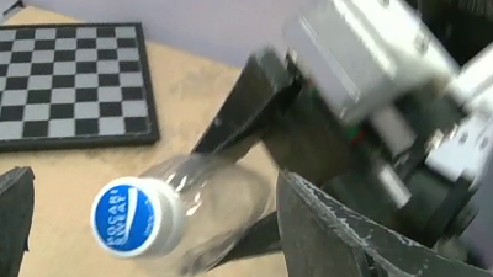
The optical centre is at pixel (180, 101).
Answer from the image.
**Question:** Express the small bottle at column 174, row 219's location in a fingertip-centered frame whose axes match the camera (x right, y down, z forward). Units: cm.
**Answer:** [0.6, 2.2, 4.0]

